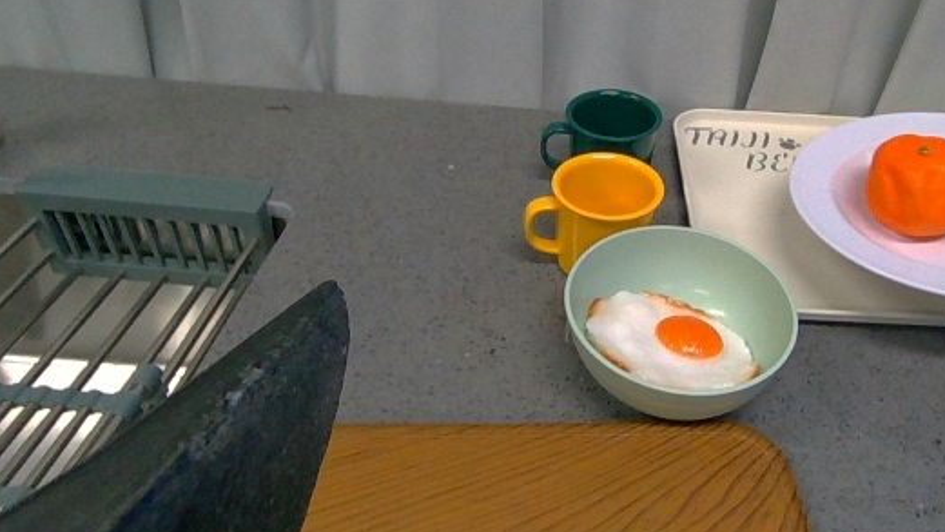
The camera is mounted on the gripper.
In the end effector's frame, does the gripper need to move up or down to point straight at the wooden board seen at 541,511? Down.
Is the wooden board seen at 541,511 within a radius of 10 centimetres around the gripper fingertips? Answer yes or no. No.
